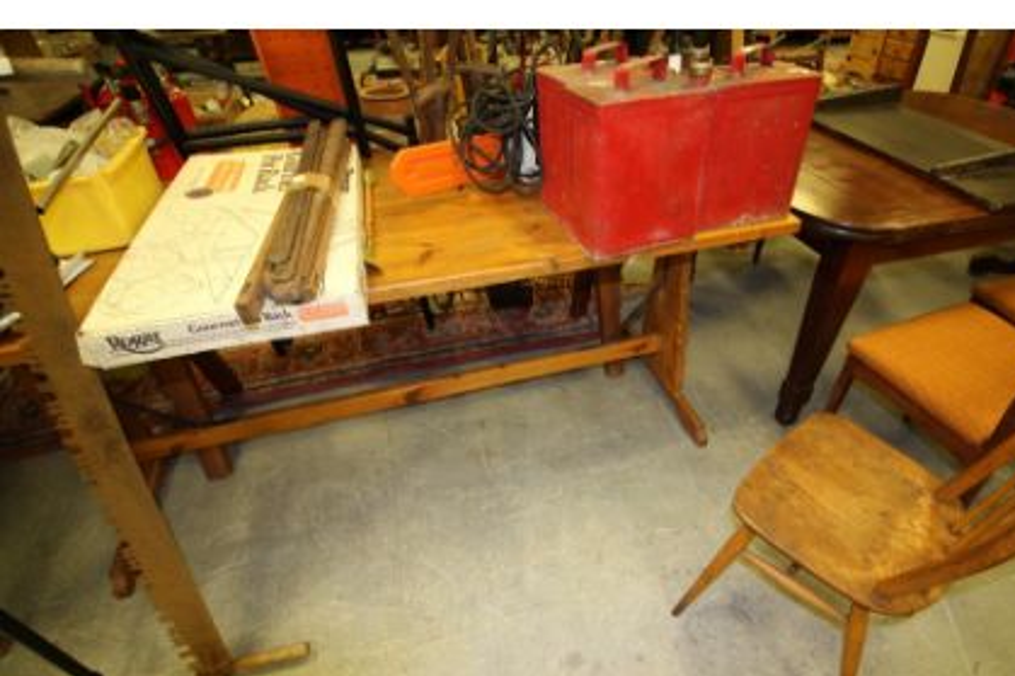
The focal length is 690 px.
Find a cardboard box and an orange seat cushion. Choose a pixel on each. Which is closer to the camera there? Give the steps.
Cardboard box: pixel (216, 265), depth: about 113.5 cm
Orange seat cushion: pixel (960, 367), depth: about 154.1 cm
Compare the depths: 113.5 < 154.1
Answer: cardboard box
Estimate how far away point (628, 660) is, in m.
1.495
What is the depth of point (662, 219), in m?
1.256
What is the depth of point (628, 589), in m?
1.624
